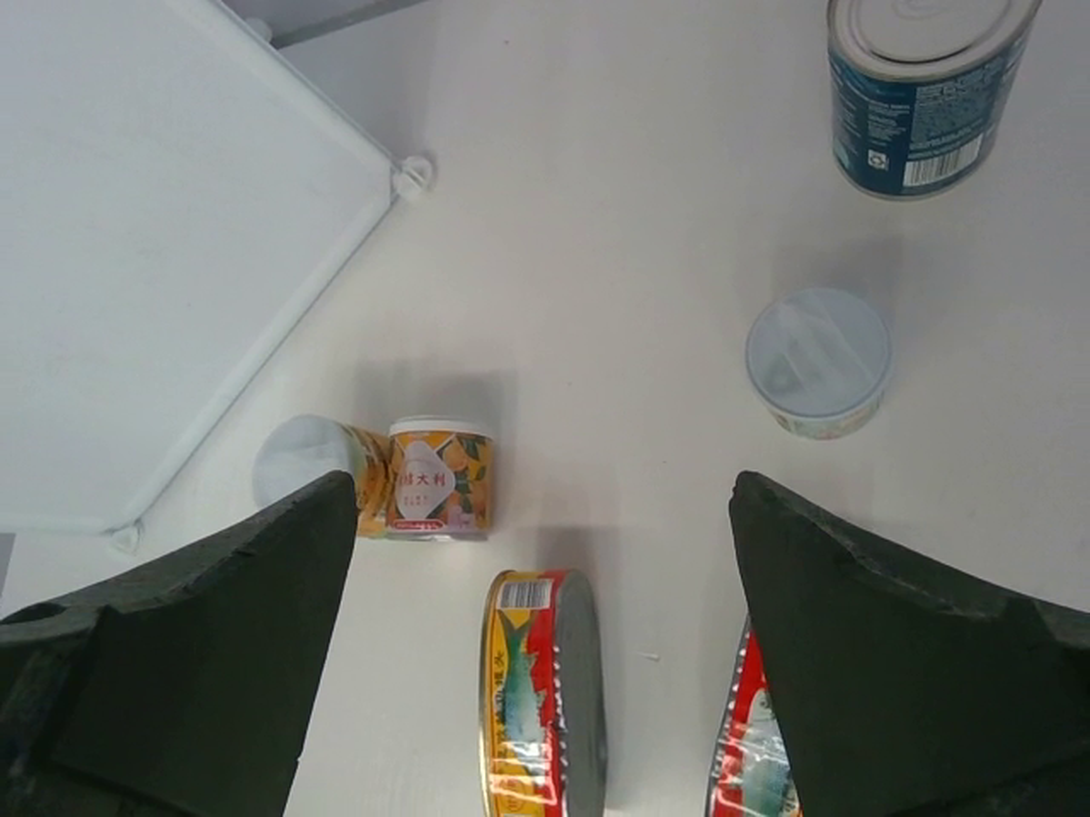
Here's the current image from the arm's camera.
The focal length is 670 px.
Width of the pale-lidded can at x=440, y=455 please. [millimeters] 61 mm.
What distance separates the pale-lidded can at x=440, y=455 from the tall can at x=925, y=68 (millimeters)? 313 mm.
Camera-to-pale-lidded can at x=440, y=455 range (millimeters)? 404 mm.
